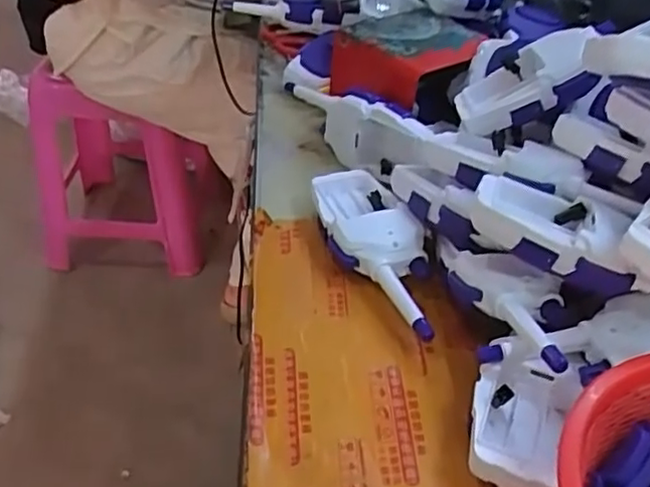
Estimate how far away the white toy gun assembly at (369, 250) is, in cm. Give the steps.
Edge pixels: (313, 179), (429, 340)
Real size ≈ 14.1 cm
Apparent size = sqrt((429 - 313)^2 + (340 - 179)^2) = 198 px
Focal length ≈ 660 px
Depth = focal length * real size / apparent size = 660 * 14.1 / 198 = 47.0 cm
